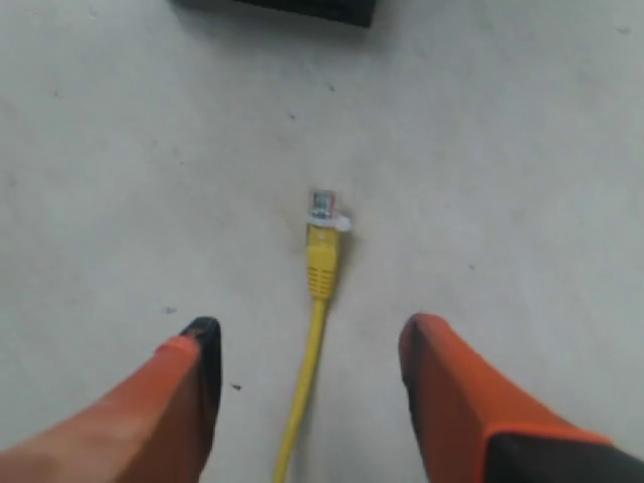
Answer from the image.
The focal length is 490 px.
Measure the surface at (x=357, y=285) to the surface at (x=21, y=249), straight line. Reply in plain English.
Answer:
I'd say 13.4 cm.
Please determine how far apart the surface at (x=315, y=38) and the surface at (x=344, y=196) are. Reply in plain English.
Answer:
Straight line: 6.1 cm.
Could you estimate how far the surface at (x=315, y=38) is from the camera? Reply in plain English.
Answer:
That's 19.0 cm.
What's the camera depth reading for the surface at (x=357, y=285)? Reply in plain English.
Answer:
It's about 19.3 cm away.
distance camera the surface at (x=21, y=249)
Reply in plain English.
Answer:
19.9 cm or so.
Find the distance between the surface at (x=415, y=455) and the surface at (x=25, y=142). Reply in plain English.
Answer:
Best guess: 19.6 cm.
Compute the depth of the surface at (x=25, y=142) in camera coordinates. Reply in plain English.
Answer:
Roughly 19.8 cm from the viewpoint.
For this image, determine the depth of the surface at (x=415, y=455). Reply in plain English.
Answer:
Looks like 19.5 cm.
